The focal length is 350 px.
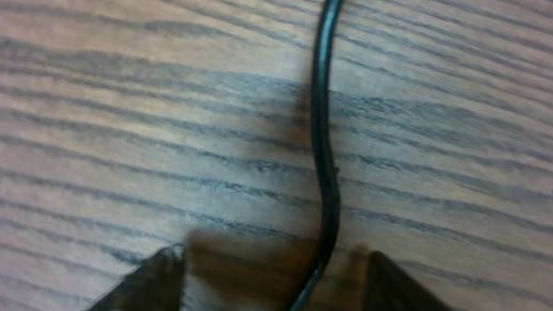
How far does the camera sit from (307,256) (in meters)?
0.107

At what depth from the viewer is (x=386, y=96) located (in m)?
0.106

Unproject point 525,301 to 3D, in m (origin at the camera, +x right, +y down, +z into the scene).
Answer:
(0.073, 0.043, 0.103)

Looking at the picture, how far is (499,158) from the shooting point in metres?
0.104

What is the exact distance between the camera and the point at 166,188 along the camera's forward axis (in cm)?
10.9

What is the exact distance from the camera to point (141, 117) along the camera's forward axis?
0.110m

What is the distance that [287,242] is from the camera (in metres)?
0.107

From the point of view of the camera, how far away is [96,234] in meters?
0.110

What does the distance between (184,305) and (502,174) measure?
10.4cm

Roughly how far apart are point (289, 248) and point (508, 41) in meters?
0.092

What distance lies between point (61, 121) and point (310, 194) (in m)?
0.082

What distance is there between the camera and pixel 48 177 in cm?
11.1

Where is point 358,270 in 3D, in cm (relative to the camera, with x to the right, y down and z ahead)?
(2.5, 3.4, 10.6)

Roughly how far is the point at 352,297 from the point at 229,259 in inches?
1.52

